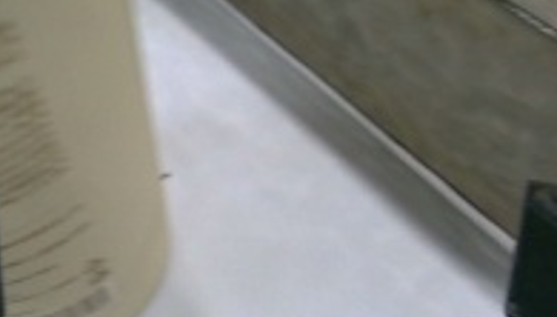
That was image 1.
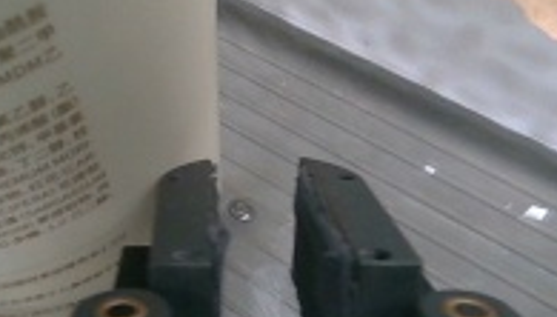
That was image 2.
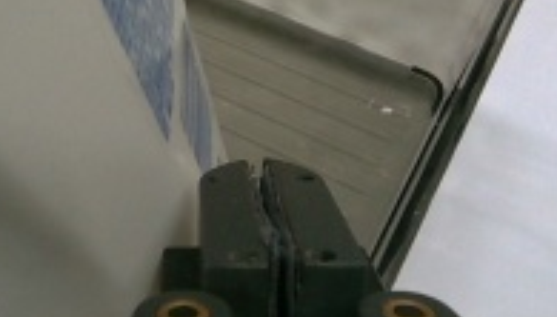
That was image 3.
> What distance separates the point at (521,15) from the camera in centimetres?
22.7
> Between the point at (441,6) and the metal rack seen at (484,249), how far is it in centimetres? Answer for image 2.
7.3
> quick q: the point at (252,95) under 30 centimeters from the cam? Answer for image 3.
Yes.
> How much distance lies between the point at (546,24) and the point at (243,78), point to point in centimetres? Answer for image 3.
10.6
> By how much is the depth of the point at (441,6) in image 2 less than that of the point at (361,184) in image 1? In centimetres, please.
3.5
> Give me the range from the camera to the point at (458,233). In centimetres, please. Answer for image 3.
18.5
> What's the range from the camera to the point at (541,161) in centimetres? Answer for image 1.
18.1
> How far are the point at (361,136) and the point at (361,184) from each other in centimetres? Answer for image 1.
2.1
